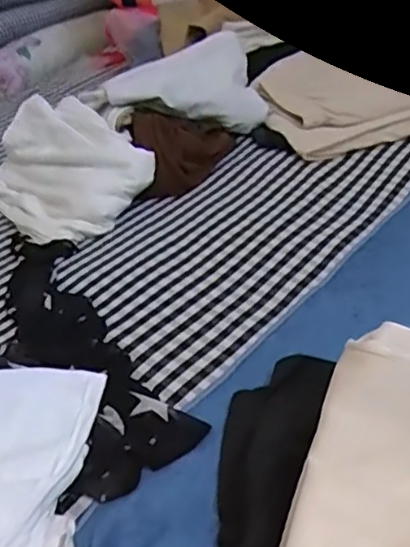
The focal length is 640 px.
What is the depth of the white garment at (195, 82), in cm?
127.5
